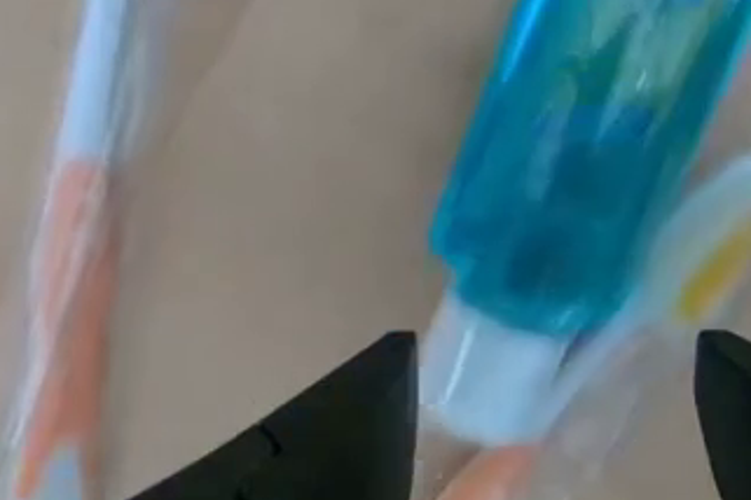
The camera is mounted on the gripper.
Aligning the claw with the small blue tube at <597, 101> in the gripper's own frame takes 0.8 centimeters right and 3.2 centimeters up.
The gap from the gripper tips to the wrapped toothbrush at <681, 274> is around 4.9 centimeters.
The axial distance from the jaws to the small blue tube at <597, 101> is 3.0 centimeters.
